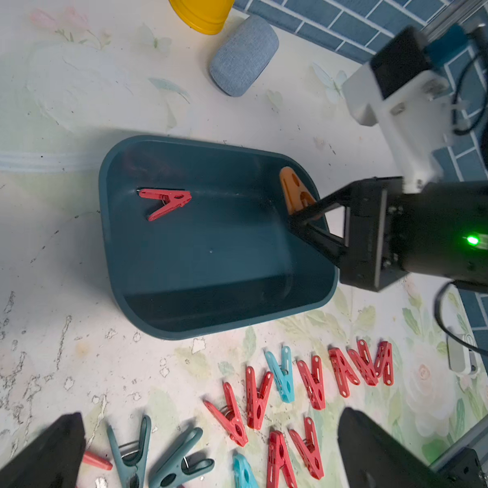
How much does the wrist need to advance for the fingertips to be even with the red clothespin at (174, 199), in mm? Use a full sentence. The approach depth from the fingertips to the red clothespin at (174, 199) is about 228 mm.
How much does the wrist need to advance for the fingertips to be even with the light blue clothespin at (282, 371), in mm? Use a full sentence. The approach depth from the fingertips to the light blue clothespin at (282, 371) is about 164 mm.
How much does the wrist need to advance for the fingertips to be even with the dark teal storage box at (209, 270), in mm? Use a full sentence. The approach depth from the fingertips to the dark teal storage box at (209, 270) is about 203 mm.
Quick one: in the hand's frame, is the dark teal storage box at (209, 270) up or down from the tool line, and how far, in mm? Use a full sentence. For the arm to point straight at the dark teal storage box at (209, 270), its up/down shift in the gripper's own frame is 58 mm down.
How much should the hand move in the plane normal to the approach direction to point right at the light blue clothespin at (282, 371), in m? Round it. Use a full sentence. In the tool frame, pointing the fingers straight at the light blue clothespin at (282, 371) calls for a shift of 0.08 m to the right and 0.16 m down.
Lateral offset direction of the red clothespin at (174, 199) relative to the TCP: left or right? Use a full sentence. For alignment with the red clothespin at (174, 199), the direction of travel is left.
